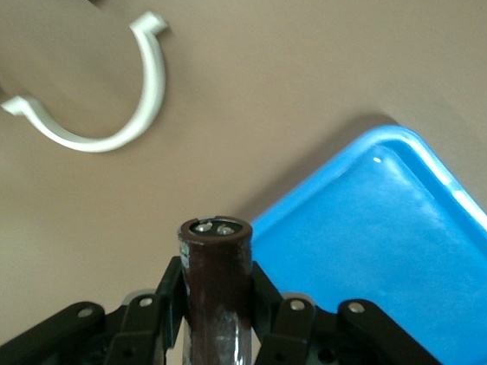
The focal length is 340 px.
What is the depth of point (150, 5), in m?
0.333
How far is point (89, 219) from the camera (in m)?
0.410
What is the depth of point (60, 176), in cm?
40.0
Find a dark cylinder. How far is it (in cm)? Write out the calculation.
Position in the image: (214, 244)
Endpoints: (187, 290), (250, 290)
Apparent size = 250 - 187 = 63 px
Physical size ≈ 2.4 cm
Distance from the camera = focal length * physical size / apparent size = 340 * 2.4 / 63 = 13.0 cm
